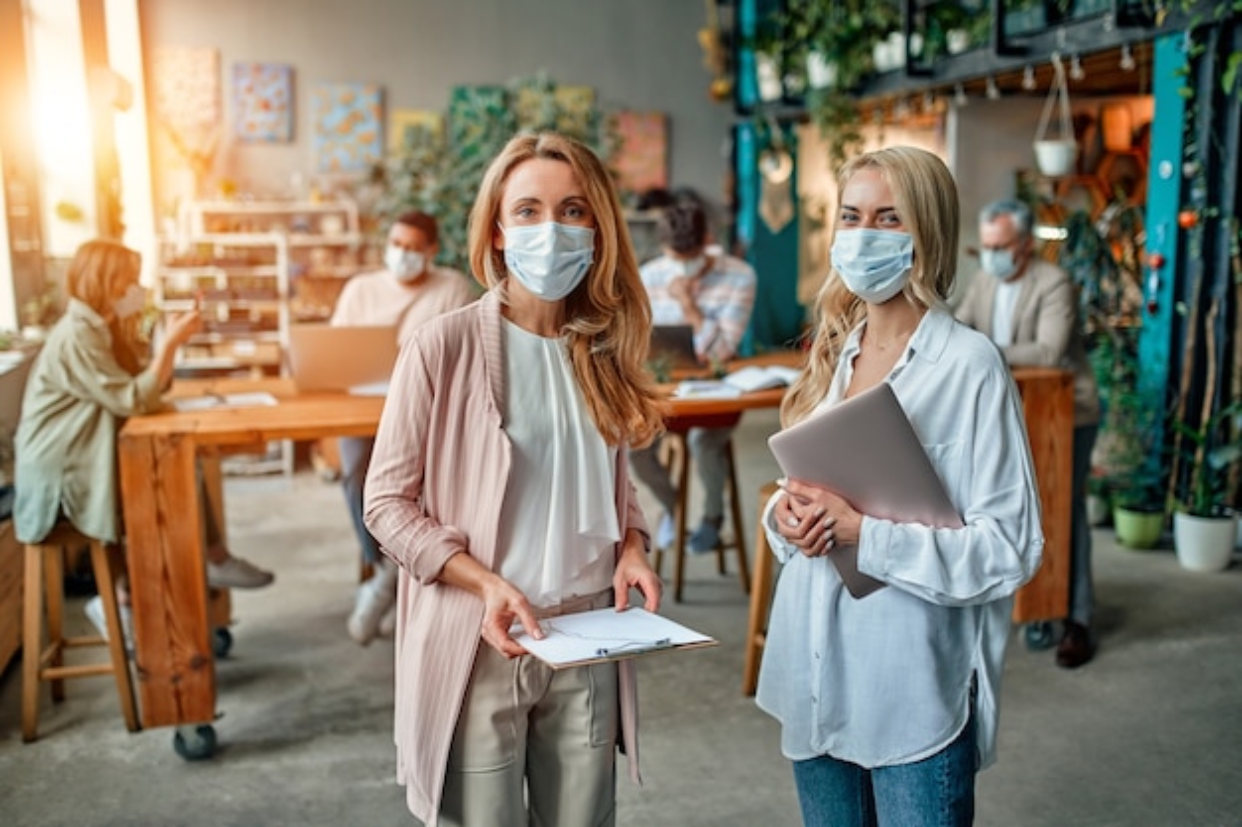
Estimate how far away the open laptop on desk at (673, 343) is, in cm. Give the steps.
Edges: (648, 357), (697, 357)
Physical span ≈ 19.9 cm
Span in pixels = 697 - 648 = 49 px
Focal length ≈ 1180 px
Depth = focal length × physical span / span in pixels = 1180 × 19.9 / 49 = 479.2 cm
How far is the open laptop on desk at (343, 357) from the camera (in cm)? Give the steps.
Edges: (288, 357), (396, 357)
Physical span ≈ 39.3 cm
Span in pixels = 396 - 288 = 108 px
Depth = focal length × physical span / span in pixels = 1180 × 39.3 / 108 = 429.4 cm
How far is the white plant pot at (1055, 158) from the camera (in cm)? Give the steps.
Edges: (1034, 151), (1076, 151)
Physical span ≈ 23.8 cm
Span in pixels = 1076 - 1034 = 42 px
Depth = focal length × physical span / span in pixels = 1180 × 23.8 / 42 = 668.7 cm
